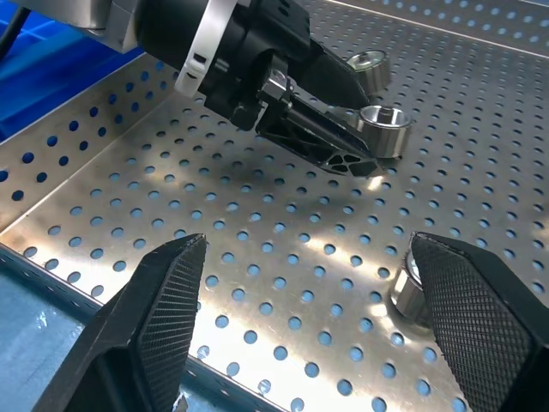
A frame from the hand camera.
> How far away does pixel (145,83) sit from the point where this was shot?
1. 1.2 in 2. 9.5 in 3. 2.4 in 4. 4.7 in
2. 9.5 in
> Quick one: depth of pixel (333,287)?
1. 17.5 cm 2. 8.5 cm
1. 17.5 cm
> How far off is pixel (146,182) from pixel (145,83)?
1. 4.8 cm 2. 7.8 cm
2. 7.8 cm
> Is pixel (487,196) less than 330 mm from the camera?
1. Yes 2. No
1. Yes
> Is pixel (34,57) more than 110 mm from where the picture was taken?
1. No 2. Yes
2. Yes
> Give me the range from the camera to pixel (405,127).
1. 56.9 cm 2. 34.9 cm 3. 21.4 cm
3. 21.4 cm
